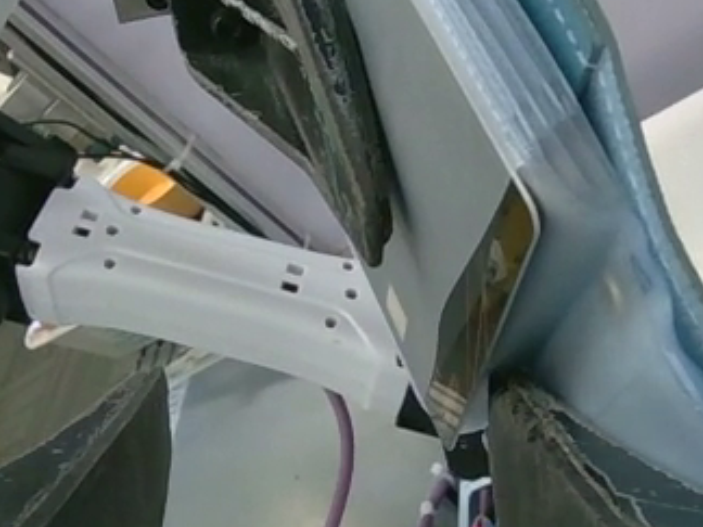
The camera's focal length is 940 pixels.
How far is pixel (361, 348) away from pixel (7, 222) (centimetres)? Answer: 17.9 cm
How far is pixel (170, 278) away from pixel (441, 256) (centimetres)? Answer: 33.2 cm
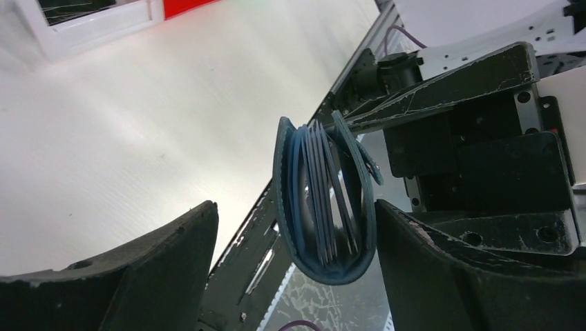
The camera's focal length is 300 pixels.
How far is pixel (541, 91) away from pixel (76, 157) (centimetres)? Answer: 37.4 cm
How far is pixel (175, 294) away from pixel (54, 80) (centimetres)? Answer: 29.6 cm
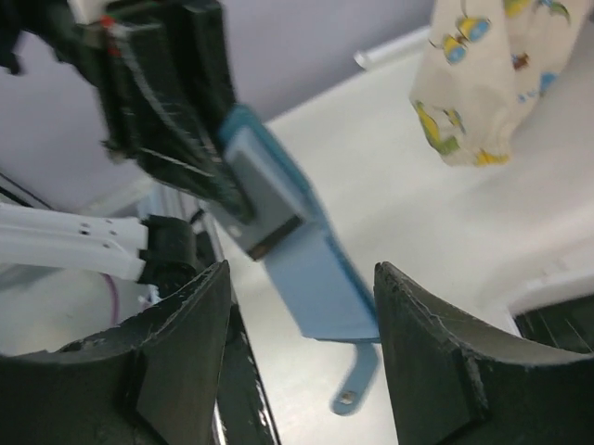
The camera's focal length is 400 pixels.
How far is pixel (345, 167) away from pixel (104, 184) (centimetres)? Answer: 47.8 cm
How far is pixel (72, 383) away from pixel (71, 93) (centimetres)? Answer: 71.8 cm
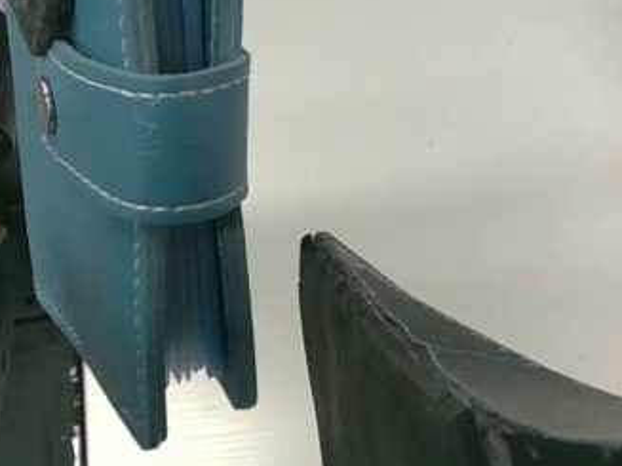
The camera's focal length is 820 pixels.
How far is pixel (198, 286) away from pixel (594, 134) (centimetres)? Answer: 44.1 cm
How far is pixel (312, 257) away from pixel (390, 413) (centimetres)? Answer: 4.7 cm
